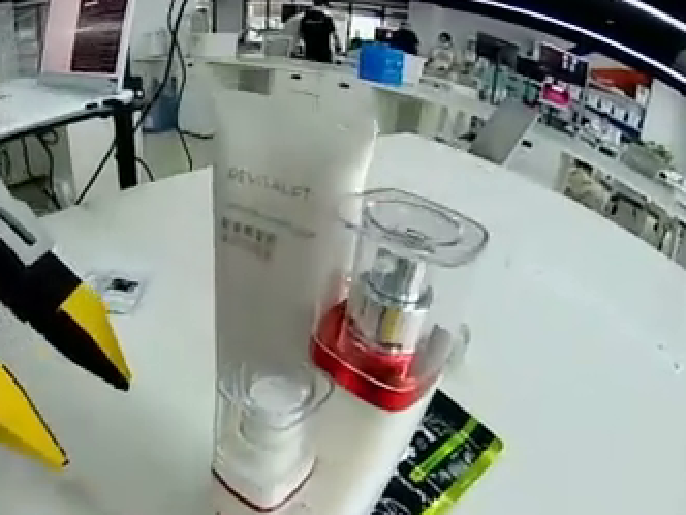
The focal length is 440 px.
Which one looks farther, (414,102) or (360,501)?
(414,102)

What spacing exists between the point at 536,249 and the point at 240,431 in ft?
1.896

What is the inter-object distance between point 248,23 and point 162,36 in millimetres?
1738

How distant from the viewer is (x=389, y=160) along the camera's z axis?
0.851 meters

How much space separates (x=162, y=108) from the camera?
11.718 feet

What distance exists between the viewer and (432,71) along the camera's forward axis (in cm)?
495.3

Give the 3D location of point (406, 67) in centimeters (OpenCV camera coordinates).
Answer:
(49.5, -129.6, 277.3)

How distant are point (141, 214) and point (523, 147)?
6.858 feet

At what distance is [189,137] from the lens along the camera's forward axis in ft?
11.561

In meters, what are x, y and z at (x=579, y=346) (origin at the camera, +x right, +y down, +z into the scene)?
(0.248, 0.073, 0.395)

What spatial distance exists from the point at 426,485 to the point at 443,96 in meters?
2.942

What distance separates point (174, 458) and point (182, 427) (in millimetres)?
23

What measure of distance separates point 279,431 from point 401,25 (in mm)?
5980

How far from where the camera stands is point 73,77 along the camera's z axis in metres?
0.535

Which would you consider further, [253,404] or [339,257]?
[339,257]

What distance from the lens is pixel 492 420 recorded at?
11.12 inches

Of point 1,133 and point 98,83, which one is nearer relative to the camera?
point 1,133

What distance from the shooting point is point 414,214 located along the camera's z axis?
12.1 cm

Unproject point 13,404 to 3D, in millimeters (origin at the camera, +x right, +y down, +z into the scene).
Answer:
(-111, 47, 111)

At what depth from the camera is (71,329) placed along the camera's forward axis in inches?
5.94

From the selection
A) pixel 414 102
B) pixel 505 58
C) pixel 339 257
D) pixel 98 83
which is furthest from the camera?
pixel 505 58

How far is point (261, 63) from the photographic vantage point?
3.172 metres

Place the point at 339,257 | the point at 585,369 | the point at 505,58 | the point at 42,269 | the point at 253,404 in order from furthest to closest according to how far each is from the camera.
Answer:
1. the point at 505,58
2. the point at 585,369
3. the point at 42,269
4. the point at 339,257
5. the point at 253,404
